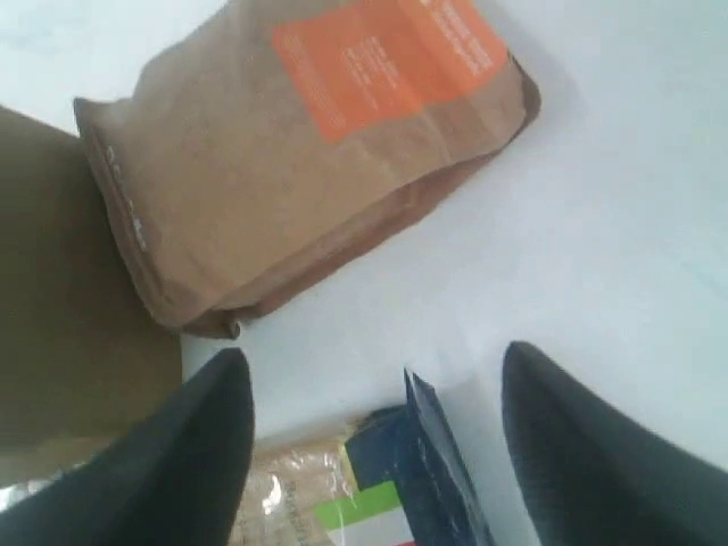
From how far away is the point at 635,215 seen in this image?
21.8 centimetres

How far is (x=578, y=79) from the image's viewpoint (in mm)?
237

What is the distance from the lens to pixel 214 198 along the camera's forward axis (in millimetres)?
240

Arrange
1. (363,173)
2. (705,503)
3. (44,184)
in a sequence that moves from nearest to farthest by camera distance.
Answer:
(705,503)
(363,173)
(44,184)

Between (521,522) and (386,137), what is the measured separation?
15.6 cm

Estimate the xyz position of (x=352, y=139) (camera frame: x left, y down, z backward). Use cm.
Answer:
(0.4, -4.4, -22.5)

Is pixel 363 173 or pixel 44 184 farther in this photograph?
pixel 44 184

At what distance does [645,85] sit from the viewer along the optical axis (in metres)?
0.226

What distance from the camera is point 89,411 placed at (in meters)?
0.244

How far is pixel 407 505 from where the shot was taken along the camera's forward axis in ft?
0.670

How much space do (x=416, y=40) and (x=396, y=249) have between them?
92 mm

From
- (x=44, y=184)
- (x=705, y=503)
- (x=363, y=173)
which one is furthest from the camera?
(x=44, y=184)

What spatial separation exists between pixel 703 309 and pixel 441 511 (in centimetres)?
11.8

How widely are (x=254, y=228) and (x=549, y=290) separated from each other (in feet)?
0.403

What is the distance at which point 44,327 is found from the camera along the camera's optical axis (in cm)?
24.2

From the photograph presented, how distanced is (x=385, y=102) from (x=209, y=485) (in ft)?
0.568

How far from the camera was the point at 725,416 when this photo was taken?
194 mm

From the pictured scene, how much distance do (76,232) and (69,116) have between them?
11.8 centimetres

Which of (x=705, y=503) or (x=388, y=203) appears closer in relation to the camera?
(x=705, y=503)

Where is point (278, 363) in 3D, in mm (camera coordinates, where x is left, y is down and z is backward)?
(40, 55, -267)

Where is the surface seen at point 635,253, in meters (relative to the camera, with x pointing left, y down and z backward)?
(-0.104, 0.002, -0.216)

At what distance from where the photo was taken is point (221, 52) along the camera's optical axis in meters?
0.257

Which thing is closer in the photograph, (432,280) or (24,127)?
(432,280)
